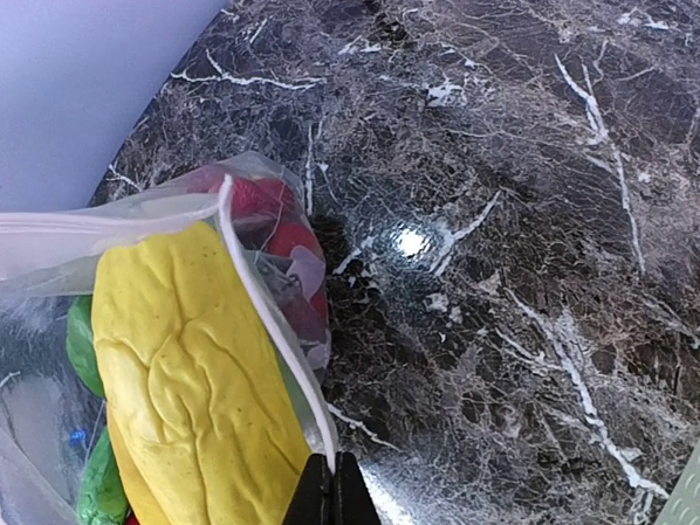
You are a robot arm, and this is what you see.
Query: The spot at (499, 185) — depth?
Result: Depth: 24.9 cm.
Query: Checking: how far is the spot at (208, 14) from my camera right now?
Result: Close to 49.4 cm.
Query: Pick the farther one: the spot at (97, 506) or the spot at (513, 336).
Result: The farther one is the spot at (513, 336).
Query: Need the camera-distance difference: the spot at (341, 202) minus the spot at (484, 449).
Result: Roughly 8.7 cm farther from the camera.
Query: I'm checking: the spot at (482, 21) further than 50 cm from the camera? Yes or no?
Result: No.
